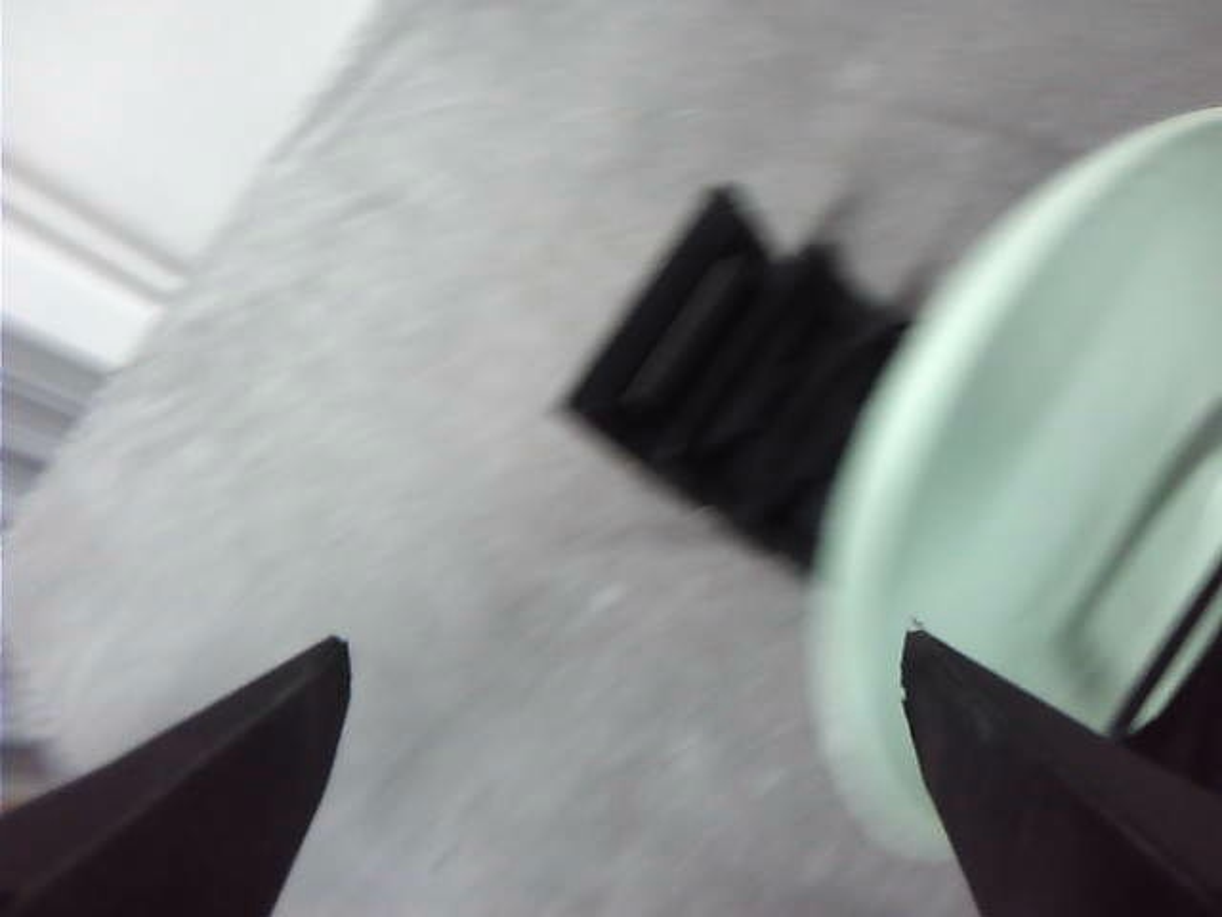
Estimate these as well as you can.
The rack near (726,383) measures 106 mm across.
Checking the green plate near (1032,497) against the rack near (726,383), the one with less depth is the green plate.
